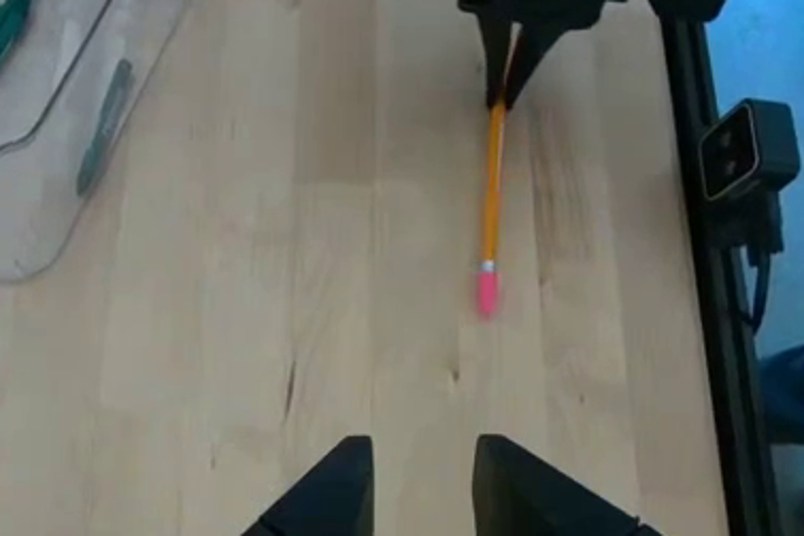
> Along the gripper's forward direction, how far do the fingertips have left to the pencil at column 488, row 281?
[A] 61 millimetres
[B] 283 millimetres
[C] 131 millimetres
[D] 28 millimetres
B
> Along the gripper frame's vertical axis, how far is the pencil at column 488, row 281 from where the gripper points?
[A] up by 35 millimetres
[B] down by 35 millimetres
B
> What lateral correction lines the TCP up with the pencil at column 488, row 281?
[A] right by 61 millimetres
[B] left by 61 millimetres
A
